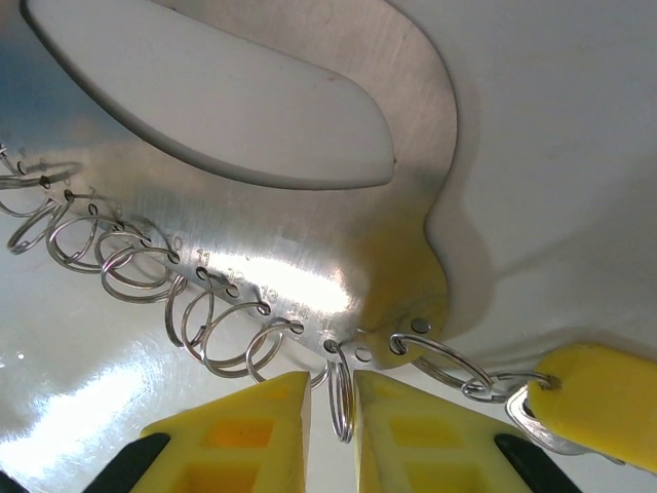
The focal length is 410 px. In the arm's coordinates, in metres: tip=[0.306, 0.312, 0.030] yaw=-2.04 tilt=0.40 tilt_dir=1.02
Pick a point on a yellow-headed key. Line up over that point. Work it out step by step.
Yellow-headed key: at (601, 408)
Spot straight below the gripper: (345, 368)
Error right in the picture ≈ 0.054 m
Error up in the picture ≈ 0.008 m (measured in the arm's xy plane; from this camera angle, the point appears below the landing spot)
Picture right, in the arm's axes = (cos(yaw), sin(yaw)) = (cos(-2.04), sin(-2.04)) = (-0.452, -0.892)
Picture up, in the arm's axes = (-sin(yaw), cos(yaw)) = (0.892, -0.452)
Move = error right * picture right + error up * picture up = 0.054 * (-0.452, -0.892) + 0.008 * (0.892, -0.452) = (-0.017, -0.052) m
Goal = tip + move = (0.306, 0.312) + (-0.017, -0.052) = (0.289, 0.260) m
Length of the move = sqrt((-0.017)^2 + (-0.052)^2) = 0.055 m
Lined up before moving (within 0.02 m)? 0.055 >= 0.02, so no
